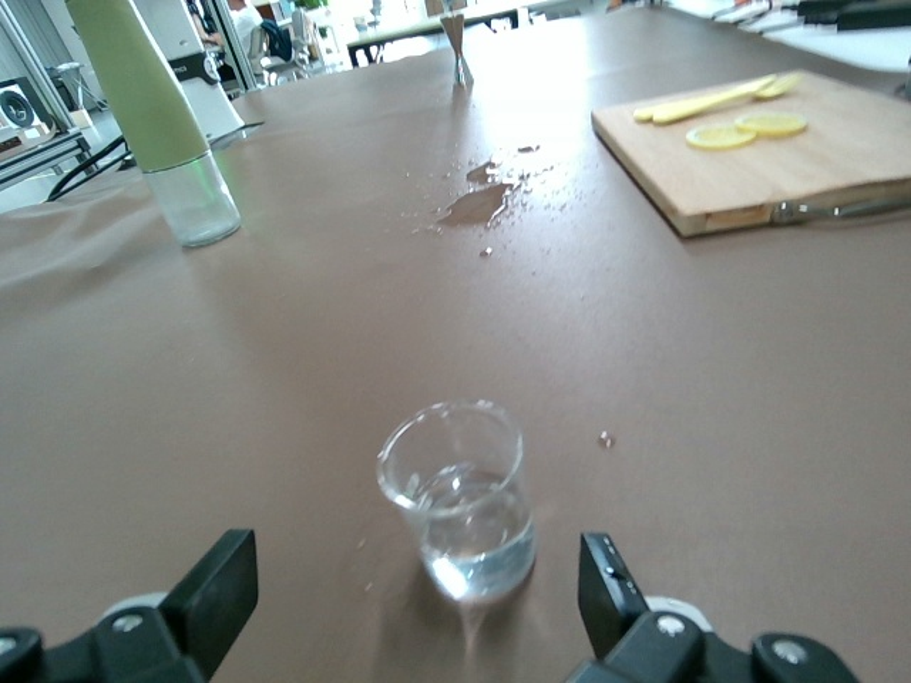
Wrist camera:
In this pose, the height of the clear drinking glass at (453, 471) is 3.9 cm.
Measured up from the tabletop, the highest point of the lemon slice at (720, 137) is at 2.2 cm.
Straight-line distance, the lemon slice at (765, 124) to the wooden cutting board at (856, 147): 8.5 cm.
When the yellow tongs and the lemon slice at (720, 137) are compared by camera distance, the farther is the yellow tongs.
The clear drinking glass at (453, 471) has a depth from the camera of 24.7 cm.
